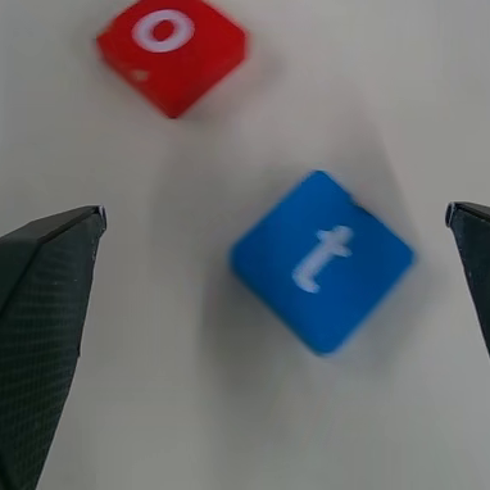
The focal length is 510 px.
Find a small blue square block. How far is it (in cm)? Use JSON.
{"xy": [318, 259], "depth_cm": 11.8}
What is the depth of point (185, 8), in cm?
14.8
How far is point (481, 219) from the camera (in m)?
0.091
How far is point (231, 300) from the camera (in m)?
0.124
